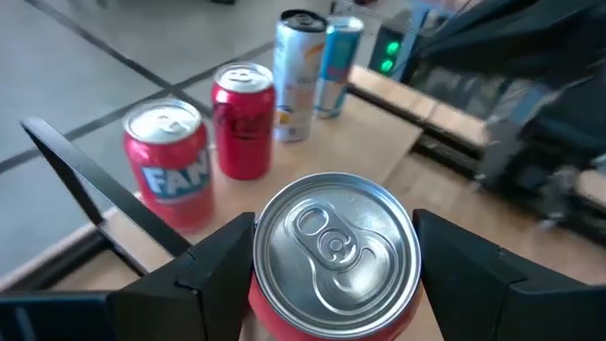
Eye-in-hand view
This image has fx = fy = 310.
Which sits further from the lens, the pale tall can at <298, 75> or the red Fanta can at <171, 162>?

pale tall can

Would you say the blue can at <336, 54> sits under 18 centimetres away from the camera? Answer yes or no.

no

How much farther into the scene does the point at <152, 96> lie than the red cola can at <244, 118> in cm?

167.6

